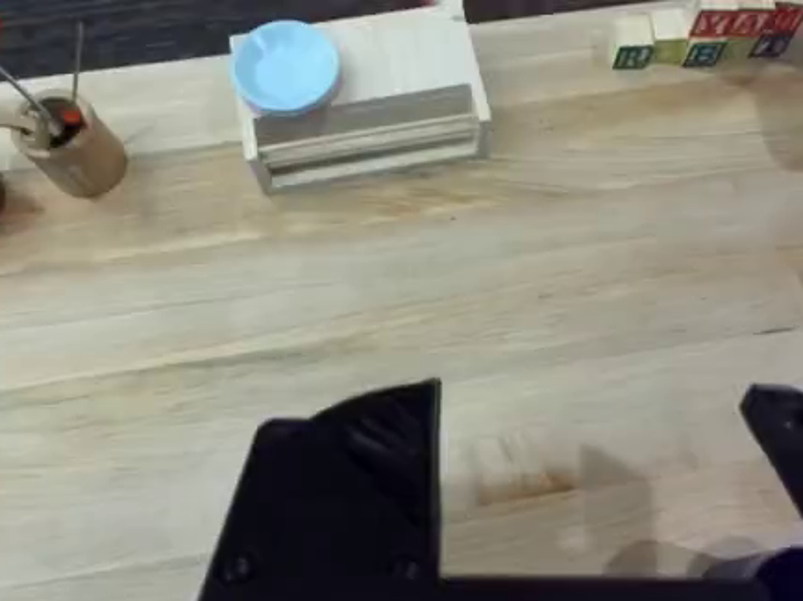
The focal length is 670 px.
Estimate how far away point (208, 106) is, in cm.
56.7
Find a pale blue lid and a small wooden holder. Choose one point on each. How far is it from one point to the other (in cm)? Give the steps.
Pale blue lid: pixel (284, 69), depth ≈ 49.9 cm
Small wooden holder: pixel (71, 150), depth ≈ 49.0 cm
Gap in the image plane ≈ 16.5 cm
Depth gap = 49.9 − 49.0 = 0.9 cm
Total distance = √(gap in the image plane² + depth gap²) = √(16.5² + 0.9²) = 16.5 cm
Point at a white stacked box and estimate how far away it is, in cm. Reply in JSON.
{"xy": [361, 113], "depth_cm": 51.4}
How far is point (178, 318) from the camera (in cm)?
51.0
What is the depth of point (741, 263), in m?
0.53
